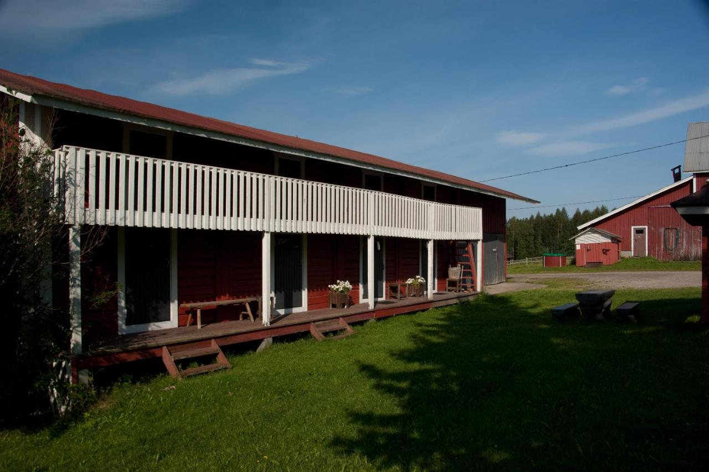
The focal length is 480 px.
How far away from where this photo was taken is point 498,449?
4.81 meters

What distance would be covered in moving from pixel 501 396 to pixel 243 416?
3.36 metres

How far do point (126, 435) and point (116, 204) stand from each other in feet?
12.8

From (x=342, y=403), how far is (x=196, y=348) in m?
3.36

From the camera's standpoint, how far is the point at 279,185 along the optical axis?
10.0m

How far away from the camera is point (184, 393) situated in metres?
7.01

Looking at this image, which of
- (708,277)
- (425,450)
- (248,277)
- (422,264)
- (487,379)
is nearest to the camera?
(425,450)

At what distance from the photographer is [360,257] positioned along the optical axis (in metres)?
14.5

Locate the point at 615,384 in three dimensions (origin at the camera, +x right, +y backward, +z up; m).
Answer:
(3.51, -6.45, -2.00)

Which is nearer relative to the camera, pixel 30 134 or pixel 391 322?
pixel 30 134

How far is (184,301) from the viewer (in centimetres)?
989

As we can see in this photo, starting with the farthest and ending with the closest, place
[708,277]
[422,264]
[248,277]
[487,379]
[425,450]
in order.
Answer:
1. [422,264]
2. [248,277]
3. [708,277]
4. [487,379]
5. [425,450]

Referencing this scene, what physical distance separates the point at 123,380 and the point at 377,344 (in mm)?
4770

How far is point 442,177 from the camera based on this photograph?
58.5 ft

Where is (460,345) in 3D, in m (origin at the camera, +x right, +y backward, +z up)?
(2.07, -9.38, -2.15)

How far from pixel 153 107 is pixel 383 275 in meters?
8.18

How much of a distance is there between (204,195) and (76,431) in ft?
14.1

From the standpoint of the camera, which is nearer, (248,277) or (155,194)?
(155,194)

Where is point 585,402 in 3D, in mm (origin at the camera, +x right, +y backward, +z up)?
(2825, -5848, -2033)

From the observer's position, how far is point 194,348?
8.47 meters

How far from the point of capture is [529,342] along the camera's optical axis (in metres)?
9.30

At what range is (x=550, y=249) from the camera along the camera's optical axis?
7044cm
